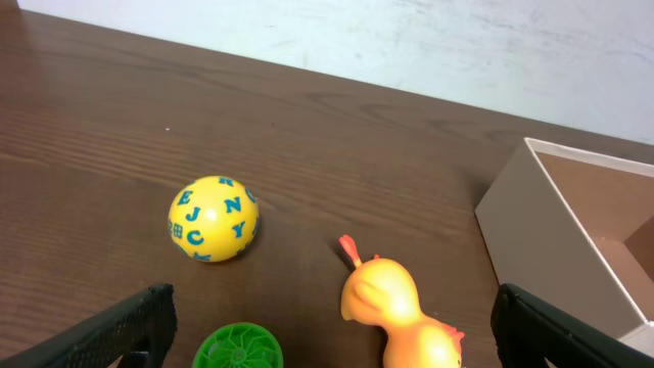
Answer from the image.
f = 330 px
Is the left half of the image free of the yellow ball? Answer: no
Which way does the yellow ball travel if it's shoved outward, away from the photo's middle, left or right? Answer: left
